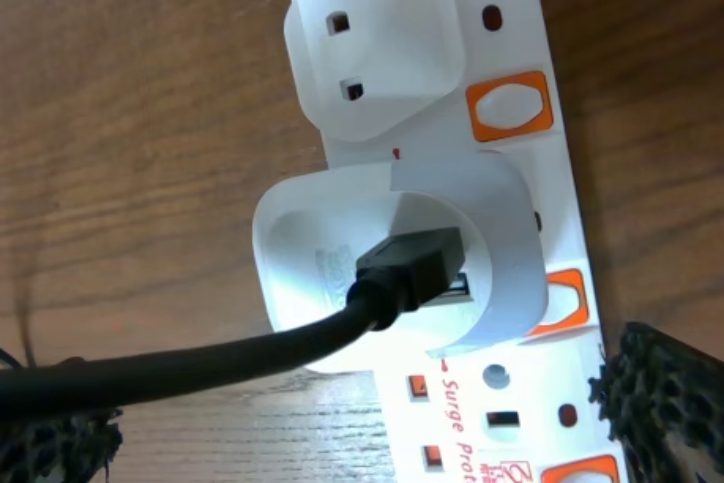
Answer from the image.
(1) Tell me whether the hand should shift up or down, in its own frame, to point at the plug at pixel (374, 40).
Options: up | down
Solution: up
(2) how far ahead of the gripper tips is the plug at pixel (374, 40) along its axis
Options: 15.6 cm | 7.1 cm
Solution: 7.1 cm
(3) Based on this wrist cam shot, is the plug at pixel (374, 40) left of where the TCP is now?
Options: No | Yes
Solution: No
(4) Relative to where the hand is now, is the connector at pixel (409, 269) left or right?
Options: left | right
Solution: right
